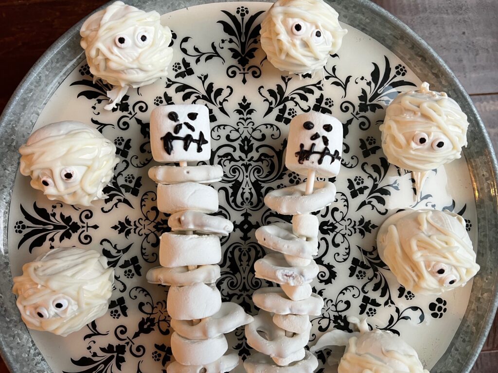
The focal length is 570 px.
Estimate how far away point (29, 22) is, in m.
0.31
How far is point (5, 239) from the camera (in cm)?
28.7
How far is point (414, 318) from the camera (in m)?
0.30
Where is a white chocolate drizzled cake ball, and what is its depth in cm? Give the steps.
Pixel: (64, 290)
Opposite edges: (19, 309), (112, 269)
Span in pixels = √((112 − 19)² + (309 − 269)²) = 101 px
Real span ≈ 4.7 cm
Distance = focal length × real span ÷ span in pixels = 570 × 4.7 ÷ 101 = 26.5 cm
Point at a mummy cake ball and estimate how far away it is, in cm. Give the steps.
Pixel: (422, 132)
Opposite edges: (417, 197), (438, 92)
Span in pixels = √((438 − 417)² + (197 − 92)²) = 107 px
Real span ≈ 5.2 cm
Distance = focal length × real span ÷ span in pixels = 570 × 5.2 ÷ 107 = 27.7 cm
